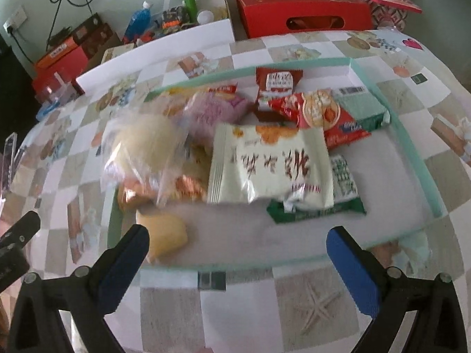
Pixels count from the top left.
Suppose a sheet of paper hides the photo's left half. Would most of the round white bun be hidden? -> Yes.
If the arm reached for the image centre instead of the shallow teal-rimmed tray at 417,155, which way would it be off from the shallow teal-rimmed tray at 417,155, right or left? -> Left.
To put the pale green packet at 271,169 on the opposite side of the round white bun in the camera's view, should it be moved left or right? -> Left.
